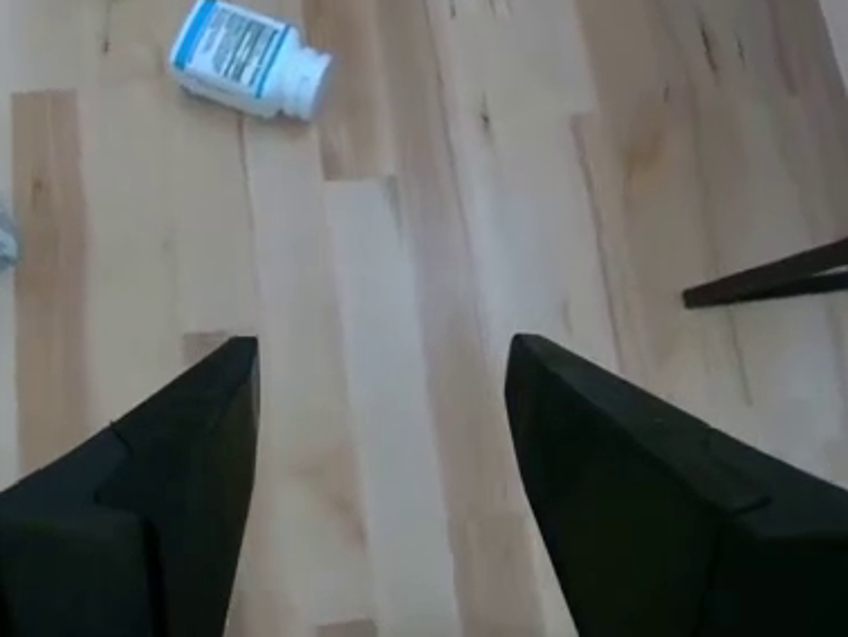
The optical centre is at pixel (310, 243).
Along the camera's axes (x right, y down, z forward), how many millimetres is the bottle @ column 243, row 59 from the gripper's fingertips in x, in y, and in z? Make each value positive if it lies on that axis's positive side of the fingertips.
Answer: (-54, -120, 290)
